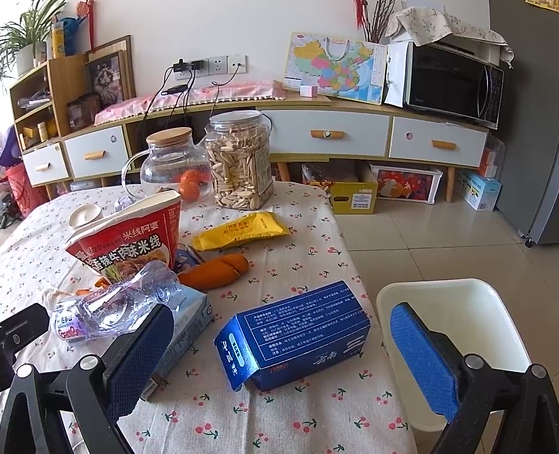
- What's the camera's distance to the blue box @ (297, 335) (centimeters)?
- 19.8 centimeters.
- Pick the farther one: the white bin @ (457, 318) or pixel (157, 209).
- The white bin @ (457, 318).
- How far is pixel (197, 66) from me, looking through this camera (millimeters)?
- 988 millimeters.
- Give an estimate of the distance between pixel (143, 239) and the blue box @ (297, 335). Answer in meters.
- 0.171 meters.
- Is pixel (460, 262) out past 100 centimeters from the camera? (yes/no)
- No.
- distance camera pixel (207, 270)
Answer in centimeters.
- 29.4 centimeters.
